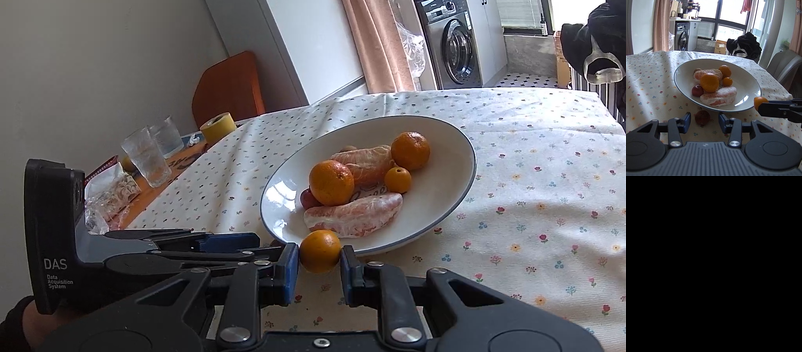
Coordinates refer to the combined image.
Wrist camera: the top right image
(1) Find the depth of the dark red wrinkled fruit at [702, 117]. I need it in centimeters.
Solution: 16.1 cm
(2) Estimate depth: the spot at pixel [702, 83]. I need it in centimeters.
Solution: 20.2 cm
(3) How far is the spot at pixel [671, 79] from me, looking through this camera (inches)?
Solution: 9.3 in
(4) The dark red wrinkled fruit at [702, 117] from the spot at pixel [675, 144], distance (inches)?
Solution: 4.2 in
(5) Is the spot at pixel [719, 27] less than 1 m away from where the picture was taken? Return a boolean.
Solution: false
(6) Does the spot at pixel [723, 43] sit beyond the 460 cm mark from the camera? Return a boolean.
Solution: false
